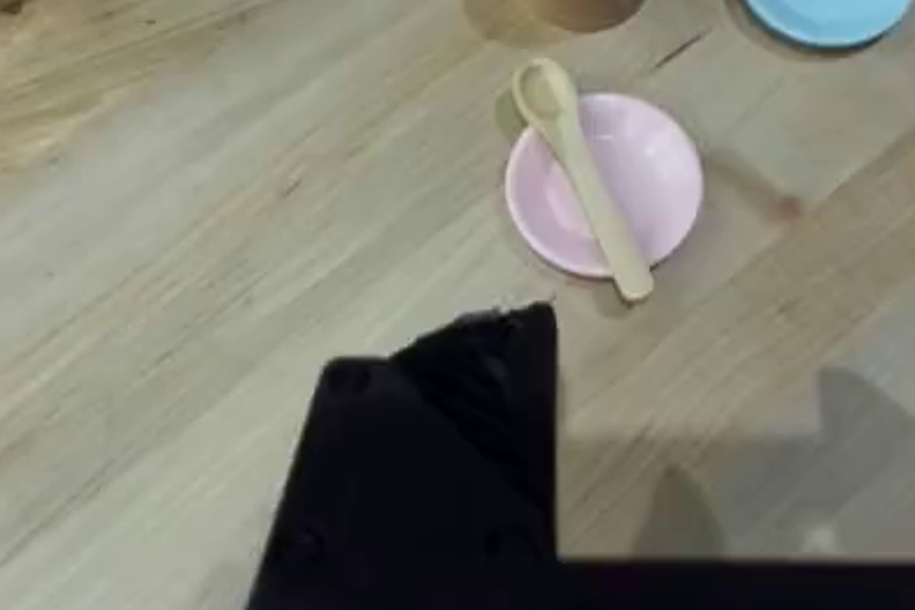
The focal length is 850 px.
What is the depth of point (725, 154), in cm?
35.5
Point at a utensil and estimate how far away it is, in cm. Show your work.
Pixel: (585, 175)
Endpoints: (526, 61), (652, 290)
Span in the image = √((652 - 526)² + (290 - 61)²) = 261 px
Real span ≈ 10.9 cm
Depth = focal length · real span / span in the image = 850 · 10.9 / 261 = 35.5 cm
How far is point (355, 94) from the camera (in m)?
0.37
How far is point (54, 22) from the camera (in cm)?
38.0
